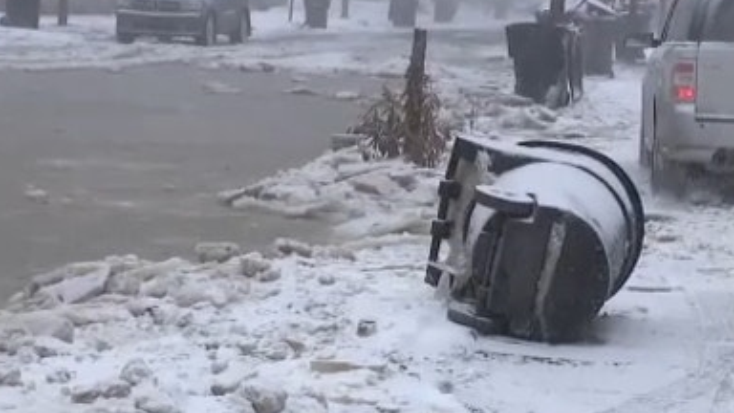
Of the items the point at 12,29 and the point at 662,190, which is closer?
the point at 662,190

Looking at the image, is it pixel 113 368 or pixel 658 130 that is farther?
pixel 658 130

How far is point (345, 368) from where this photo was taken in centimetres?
693

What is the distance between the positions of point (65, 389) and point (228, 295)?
1840 millimetres

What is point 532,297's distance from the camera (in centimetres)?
758

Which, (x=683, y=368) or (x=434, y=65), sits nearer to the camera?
(x=683, y=368)

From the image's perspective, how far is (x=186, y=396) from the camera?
253 inches

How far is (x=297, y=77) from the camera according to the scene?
2673 cm

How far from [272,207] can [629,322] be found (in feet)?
13.9

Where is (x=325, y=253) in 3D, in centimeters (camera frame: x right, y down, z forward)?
(-23, 26, 969)

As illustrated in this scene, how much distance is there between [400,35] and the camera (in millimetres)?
45929

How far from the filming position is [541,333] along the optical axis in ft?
25.0

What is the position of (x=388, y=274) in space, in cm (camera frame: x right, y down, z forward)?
(11, 35, 903)

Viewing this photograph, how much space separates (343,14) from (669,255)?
49.6 meters

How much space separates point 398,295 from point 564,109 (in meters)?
12.8

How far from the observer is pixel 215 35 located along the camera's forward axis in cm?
3571

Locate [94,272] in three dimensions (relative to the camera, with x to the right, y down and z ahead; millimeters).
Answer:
(-1355, 328, 8671)

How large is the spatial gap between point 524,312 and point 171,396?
1.90 meters

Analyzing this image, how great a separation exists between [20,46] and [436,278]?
23.8m

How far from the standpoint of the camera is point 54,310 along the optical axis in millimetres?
7787

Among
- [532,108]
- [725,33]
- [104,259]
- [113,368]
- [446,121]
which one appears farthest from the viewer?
[532,108]

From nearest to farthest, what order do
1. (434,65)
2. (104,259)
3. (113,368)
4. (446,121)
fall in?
(113,368)
(104,259)
(446,121)
(434,65)

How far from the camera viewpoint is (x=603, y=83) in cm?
2637
